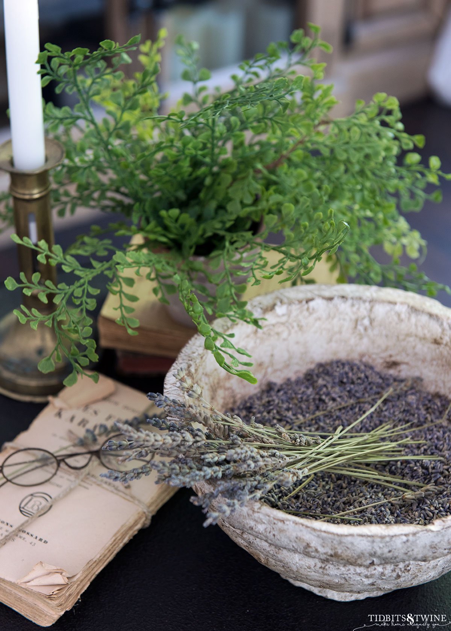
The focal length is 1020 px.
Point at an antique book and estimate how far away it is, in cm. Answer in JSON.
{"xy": [161, 322], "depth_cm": 94.0}
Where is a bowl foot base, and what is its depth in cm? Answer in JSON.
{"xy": [334, 593], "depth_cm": 76.0}
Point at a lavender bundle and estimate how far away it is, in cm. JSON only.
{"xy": [251, 452], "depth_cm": 68.1}
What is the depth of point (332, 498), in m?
0.748
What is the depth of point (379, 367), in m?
0.877
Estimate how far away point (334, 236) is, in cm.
72.5
